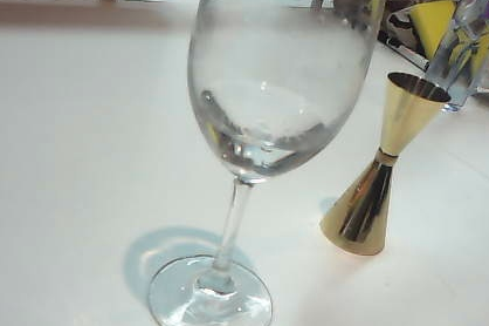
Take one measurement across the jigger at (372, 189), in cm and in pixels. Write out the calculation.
True span ≈ 13.2 cm
Edges: (345, 250), (424, 78)
Span in the image = √((424 - 345)² + (250 - 78)²) = 189 px
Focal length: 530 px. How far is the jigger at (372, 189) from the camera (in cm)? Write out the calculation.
Depth = focal length · true span / span in the image = 530 · 13.2 / 189 = 37.0 cm
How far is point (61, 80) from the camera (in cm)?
49.3
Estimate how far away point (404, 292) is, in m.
0.37
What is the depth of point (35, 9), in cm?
61.6
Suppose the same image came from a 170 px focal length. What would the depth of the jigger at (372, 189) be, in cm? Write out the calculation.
Depth = focal length · true span / span in the image = 170 · 13.2 / 189 = 11.9 cm
